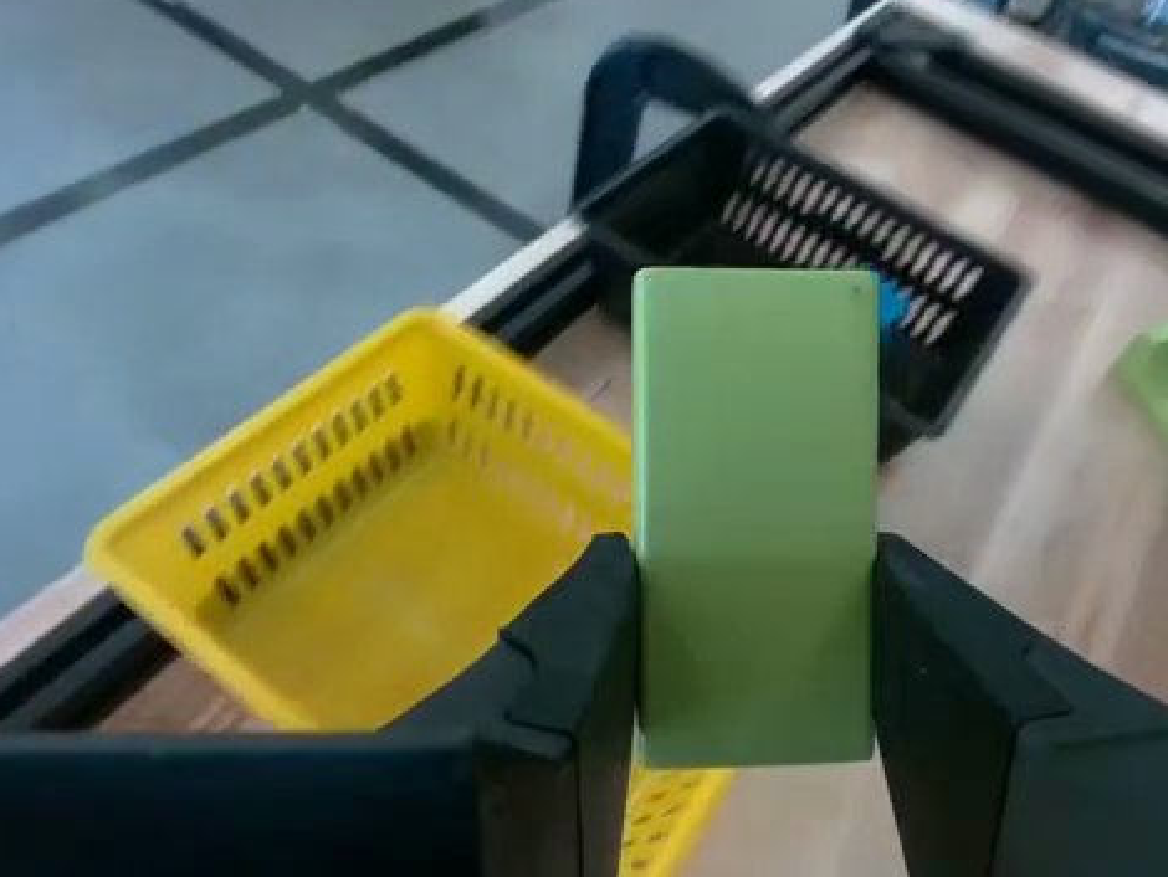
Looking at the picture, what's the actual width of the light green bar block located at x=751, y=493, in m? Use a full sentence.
The light green bar block located at x=751, y=493 measures 0.031 m across.

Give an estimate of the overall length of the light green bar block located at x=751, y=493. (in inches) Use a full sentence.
Physically, the light green bar block located at x=751, y=493 is about 2.5 in in length.

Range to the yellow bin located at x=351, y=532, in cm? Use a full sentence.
From the viewpoint of this photo, the yellow bin located at x=351, y=532 is 25.6 cm away.

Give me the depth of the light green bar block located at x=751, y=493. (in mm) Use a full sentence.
The distance from the camera to the light green bar block located at x=751, y=493 is 101 mm.

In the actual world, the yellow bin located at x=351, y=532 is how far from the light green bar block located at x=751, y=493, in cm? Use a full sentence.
Between the yellow bin located at x=351, y=532 and the light green bar block located at x=751, y=493, the distance is 19.3 cm.

